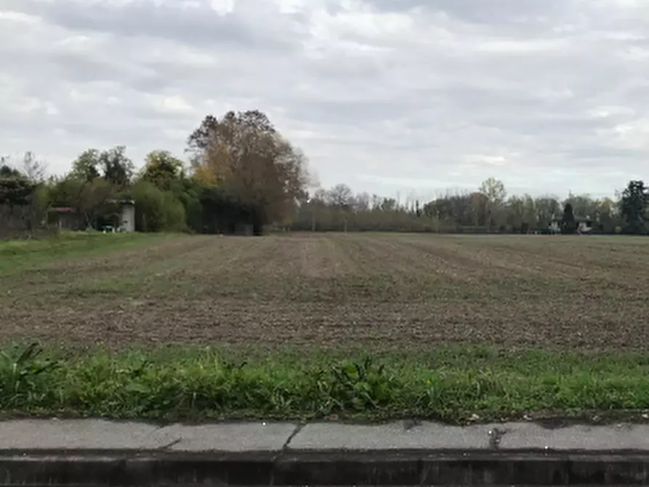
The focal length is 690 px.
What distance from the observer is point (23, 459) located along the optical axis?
14.8 feet

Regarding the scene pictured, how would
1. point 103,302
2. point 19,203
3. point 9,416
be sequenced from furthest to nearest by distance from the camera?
point 19,203
point 103,302
point 9,416

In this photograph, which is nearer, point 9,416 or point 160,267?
point 9,416

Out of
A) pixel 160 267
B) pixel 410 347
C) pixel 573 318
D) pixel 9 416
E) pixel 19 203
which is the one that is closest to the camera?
pixel 9 416

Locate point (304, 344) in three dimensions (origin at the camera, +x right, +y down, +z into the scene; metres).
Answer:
(-0.32, 1.58, 10.79)

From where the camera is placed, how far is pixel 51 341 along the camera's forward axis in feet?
36.7

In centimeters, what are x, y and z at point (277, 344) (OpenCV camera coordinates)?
(-74, 158, 1079)

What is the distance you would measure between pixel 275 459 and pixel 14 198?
160 ft

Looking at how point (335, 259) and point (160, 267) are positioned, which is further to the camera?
point (335, 259)

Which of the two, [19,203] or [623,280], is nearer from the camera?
[623,280]

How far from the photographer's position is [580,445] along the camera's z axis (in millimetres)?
4605

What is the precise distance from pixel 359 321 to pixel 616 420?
883 centimetres

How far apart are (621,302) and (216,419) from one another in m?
15.3

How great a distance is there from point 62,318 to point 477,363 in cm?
918

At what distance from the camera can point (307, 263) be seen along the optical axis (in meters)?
32.8

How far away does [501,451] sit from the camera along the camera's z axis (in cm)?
452

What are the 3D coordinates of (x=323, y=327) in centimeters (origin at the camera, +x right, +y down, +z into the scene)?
(-3, 158, 1291)

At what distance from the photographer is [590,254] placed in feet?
144

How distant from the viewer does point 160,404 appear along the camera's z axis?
5.50m

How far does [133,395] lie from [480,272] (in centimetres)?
2344

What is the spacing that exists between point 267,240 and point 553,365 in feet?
189

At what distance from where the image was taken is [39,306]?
54.0 ft

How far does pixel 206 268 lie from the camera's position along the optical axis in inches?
1134
